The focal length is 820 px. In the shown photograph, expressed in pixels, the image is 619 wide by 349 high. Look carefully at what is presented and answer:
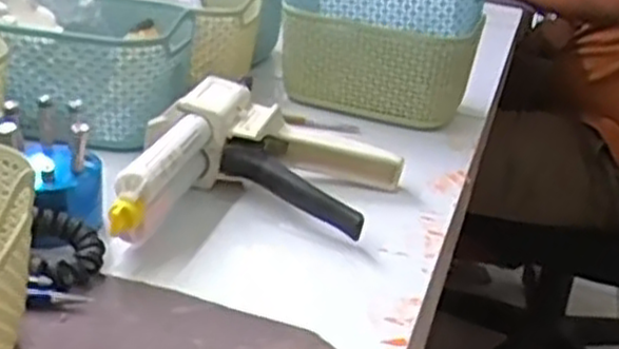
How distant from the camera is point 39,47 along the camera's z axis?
0.54 metres

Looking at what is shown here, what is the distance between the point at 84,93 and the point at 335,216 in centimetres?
19.5

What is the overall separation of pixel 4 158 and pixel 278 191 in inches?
7.37

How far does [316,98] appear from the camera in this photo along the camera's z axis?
685 millimetres

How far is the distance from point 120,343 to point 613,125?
1.06 m

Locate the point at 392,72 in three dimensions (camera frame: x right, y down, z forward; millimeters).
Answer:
(66, -81, 645)

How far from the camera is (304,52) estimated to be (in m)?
0.67

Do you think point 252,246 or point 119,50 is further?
point 119,50

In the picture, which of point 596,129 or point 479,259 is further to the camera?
point 479,259

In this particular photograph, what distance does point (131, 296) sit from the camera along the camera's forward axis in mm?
414

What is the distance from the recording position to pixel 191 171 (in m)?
0.52

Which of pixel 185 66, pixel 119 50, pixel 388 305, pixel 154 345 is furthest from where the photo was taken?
pixel 185 66

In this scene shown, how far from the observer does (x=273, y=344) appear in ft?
1.27

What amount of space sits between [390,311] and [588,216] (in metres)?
0.96

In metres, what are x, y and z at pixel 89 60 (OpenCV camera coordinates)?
(-0.146, -0.075, 0.544)

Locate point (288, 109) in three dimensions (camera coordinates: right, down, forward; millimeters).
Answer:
(-18, -57, 711)

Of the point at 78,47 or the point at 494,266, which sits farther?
the point at 494,266

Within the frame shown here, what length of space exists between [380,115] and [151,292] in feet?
1.01

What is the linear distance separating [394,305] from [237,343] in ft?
0.30

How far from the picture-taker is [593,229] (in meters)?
1.25

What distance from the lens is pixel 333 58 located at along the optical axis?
0.66 meters

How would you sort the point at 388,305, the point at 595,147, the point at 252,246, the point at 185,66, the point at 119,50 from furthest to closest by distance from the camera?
the point at 595,147 → the point at 185,66 → the point at 119,50 → the point at 252,246 → the point at 388,305

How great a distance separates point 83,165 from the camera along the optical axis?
18.40 inches
